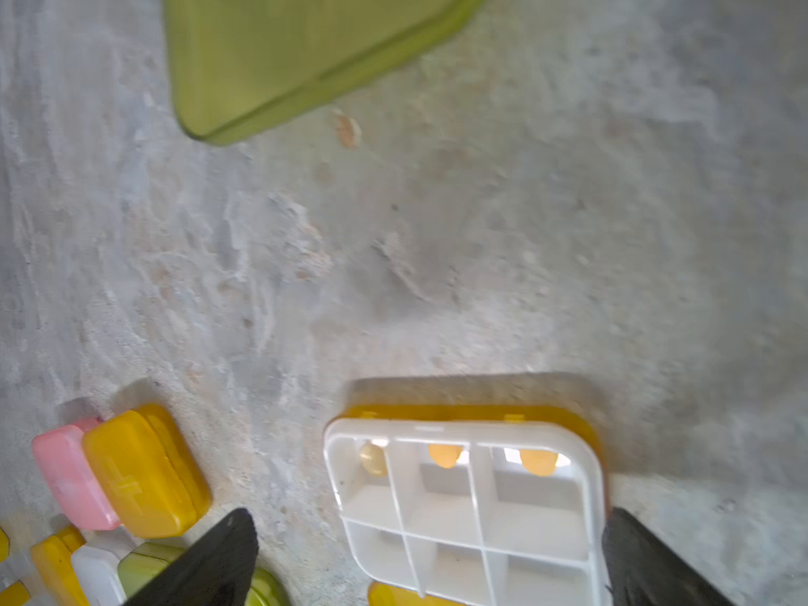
Which way should you move, and how far in each direction, so you point directly at the yellow-green lid located at (274, 47) in cm? Reply in plain English. Answer: Correction is 4.8 cm to the left and 10.9 cm up.
Along the gripper's pointing direction, would the yellow-green lid located at (274, 47) lie beyond a 4 cm advance? Return a boolean. Answer: true
